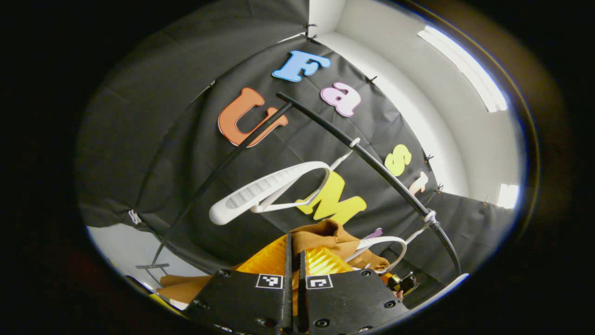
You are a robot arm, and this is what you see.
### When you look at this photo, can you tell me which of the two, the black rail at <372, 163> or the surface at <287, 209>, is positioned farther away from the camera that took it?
the surface at <287, 209>

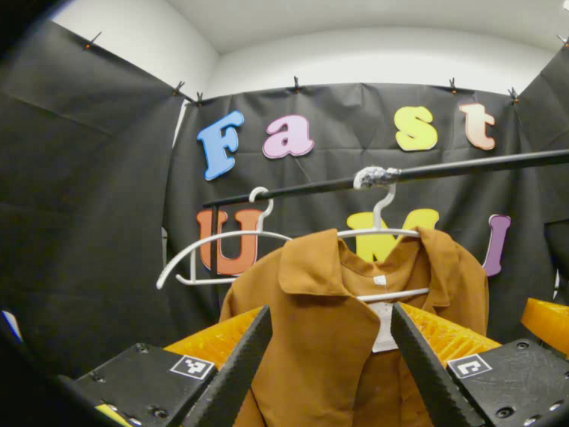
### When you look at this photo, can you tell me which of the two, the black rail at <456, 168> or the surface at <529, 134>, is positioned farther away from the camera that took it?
the surface at <529, 134>

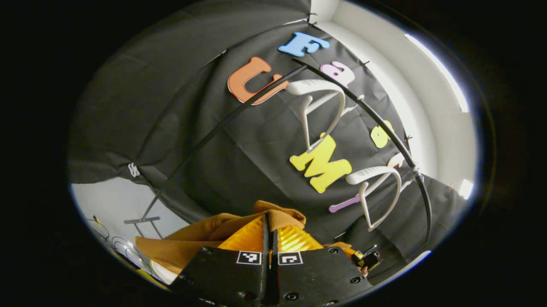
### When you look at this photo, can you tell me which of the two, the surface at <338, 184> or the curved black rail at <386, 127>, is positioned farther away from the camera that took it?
the surface at <338, 184>

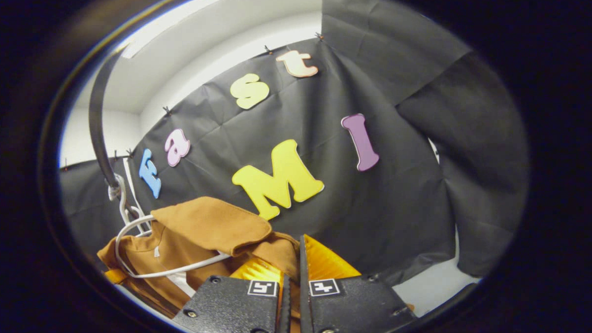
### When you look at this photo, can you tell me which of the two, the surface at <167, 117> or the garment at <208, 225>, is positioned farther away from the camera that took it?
the surface at <167, 117>

